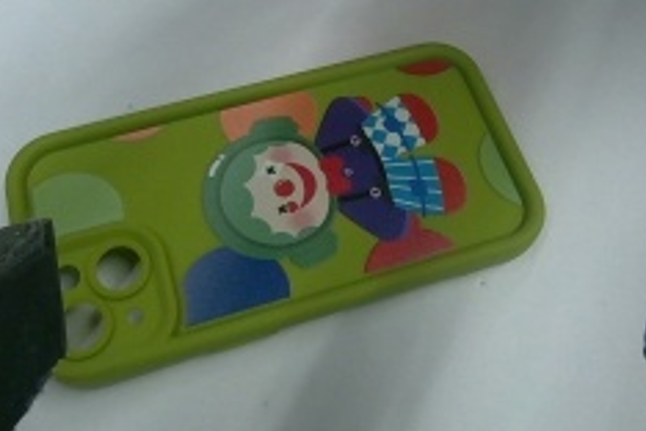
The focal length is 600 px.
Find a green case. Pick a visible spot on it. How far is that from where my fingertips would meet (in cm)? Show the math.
Where the fingertips would meet: at (351, 241), depth: about 11.4 cm
Green case: at (258, 205), depth: about 17.5 cm
Ahead = object depth - fingertip depth = 17.5 - 11.4 = 6.1 cm
Right of the fingertips: about -2.2 cm
Down from the fingertips: about -0.6 cm
Distance = sqrt(ahead^2 + right^2 + down^2) = sqrt(6.1^2 + (-2.2)^2 + (-0.6)^2) = 6.5 cm
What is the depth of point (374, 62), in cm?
19.4
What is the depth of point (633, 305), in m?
0.179
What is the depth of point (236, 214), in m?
0.174
